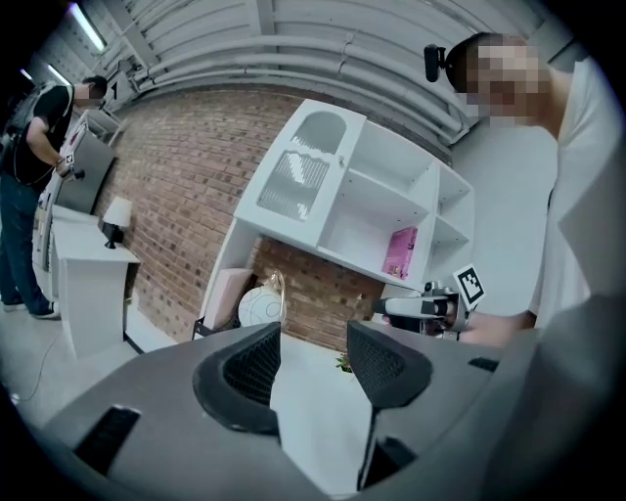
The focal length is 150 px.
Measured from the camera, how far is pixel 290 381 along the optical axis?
0.45 metres

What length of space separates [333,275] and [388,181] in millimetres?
635

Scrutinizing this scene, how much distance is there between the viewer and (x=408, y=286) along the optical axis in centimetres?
48.0

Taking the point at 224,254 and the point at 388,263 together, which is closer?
the point at 224,254

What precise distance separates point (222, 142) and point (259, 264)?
91.3 cm

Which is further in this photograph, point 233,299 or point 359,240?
point 359,240

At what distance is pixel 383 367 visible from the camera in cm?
6.2

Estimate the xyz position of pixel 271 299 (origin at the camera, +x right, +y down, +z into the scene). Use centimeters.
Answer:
(-10.9, 13.2, 36.3)

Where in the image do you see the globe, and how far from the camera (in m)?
(259,305), 0.342 m

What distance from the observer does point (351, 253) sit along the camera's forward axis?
2.363ft

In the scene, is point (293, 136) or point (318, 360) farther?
point (318, 360)

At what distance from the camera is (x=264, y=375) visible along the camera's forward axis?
87mm

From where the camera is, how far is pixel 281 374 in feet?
1.55

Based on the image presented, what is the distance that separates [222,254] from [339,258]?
0.40m

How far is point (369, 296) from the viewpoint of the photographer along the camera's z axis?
78.0 centimetres

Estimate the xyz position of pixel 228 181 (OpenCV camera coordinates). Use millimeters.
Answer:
(-525, -417, 790)

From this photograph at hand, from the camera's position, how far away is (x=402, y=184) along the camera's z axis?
772 mm

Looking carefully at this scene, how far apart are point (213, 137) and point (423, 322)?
146.0 centimetres
